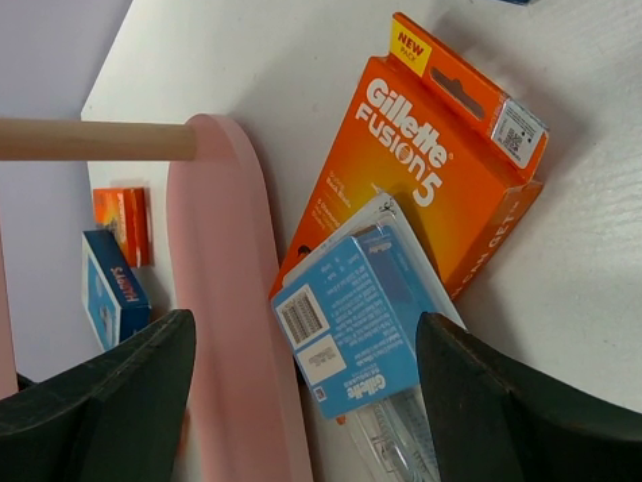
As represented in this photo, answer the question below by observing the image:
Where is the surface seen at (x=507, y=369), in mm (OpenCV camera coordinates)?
(34, 23, 96)

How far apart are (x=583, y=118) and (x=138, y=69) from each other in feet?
1.833

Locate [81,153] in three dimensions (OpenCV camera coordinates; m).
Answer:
(-0.175, -0.064, 0.382)

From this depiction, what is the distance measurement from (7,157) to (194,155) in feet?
0.447

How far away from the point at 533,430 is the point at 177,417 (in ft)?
0.291

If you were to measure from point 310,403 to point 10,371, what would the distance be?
0.190 m

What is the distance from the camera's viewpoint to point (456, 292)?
0.238m

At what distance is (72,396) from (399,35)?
0.209 m

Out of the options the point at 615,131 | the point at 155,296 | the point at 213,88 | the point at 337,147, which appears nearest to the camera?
the point at 615,131

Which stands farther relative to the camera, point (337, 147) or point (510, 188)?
point (337, 147)

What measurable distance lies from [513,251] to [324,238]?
10.5 centimetres

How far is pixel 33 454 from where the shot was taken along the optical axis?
6.3 cm

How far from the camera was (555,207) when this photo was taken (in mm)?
210

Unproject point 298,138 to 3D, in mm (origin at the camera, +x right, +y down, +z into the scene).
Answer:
(-15, -68, 355)

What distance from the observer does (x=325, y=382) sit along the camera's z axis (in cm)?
26.6

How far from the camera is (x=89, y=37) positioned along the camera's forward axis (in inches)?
27.97

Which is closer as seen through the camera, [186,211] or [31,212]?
[186,211]

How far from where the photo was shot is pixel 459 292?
0.239 metres

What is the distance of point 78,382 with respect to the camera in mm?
89

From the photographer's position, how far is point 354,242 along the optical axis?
0.761 feet

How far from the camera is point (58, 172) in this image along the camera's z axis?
3.090ft

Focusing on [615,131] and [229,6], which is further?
[229,6]

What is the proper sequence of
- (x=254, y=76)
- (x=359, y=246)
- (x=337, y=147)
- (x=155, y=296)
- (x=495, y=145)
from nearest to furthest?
(x=495, y=145)
(x=359, y=246)
(x=337, y=147)
(x=254, y=76)
(x=155, y=296)
